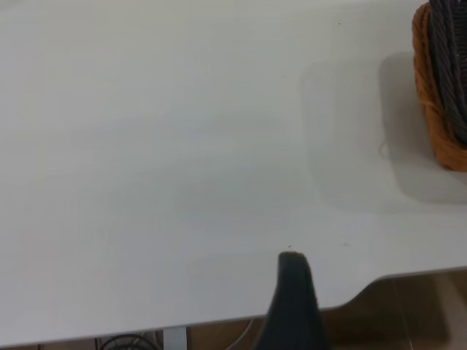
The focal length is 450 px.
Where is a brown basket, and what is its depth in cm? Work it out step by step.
Position in the image: (449, 152)
Edges: (414, 15), (454, 170)
Apparent size = sqrt((454 - 414)^2 + (170 - 15)^2) = 160 px
Real size: about 17.3 cm
Depth = focal length * real size / apparent size = 450 * 17.3 / 160 = 48.7 cm
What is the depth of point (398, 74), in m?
0.562
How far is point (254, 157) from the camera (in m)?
0.518
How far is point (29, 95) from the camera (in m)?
0.560
